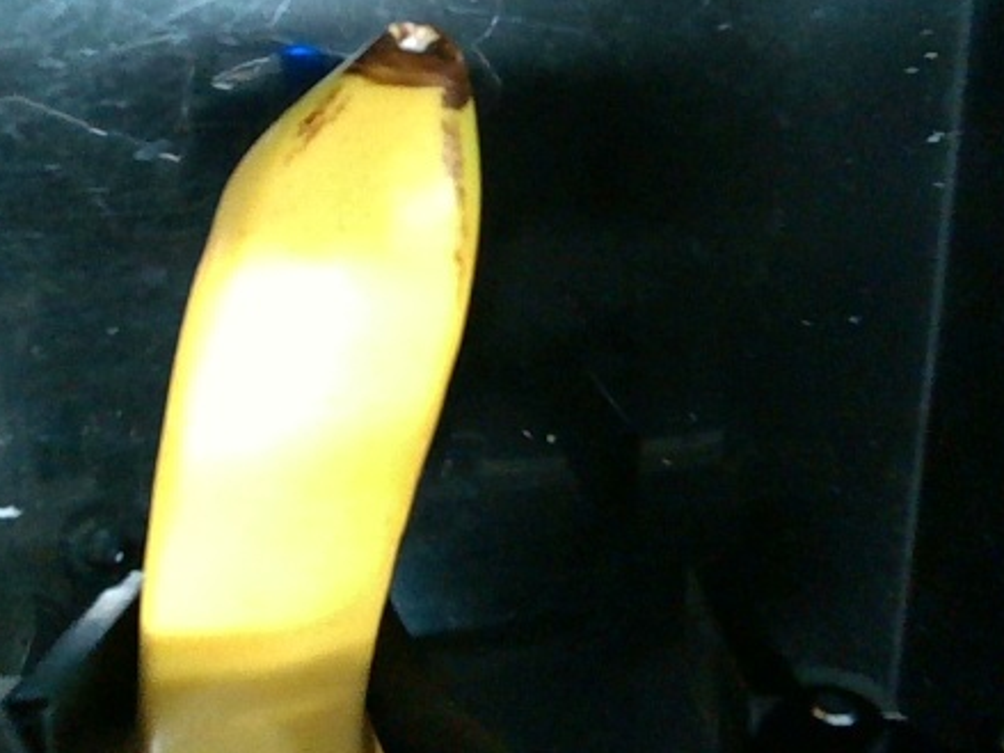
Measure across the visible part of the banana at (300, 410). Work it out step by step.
Actual size ≈ 3.3 cm
Edge pixels: (171, 391), (435, 430)
Size in pixels = √((435 − 171)² + (430 − 391)²) = 267 px
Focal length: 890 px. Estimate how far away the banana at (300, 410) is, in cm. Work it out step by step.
Depth = focal length × actual size ÷ size in pixels = 890 × 3.3 ÷ 267 = 11.0 cm
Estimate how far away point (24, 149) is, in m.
0.130
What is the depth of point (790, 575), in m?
0.176
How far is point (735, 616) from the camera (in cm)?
12.9
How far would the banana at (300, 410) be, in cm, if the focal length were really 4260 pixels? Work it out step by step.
Depth = focal length × actual size ÷ size in pixels = 4260 × 3.3 ÷ 267 = 52.7 cm
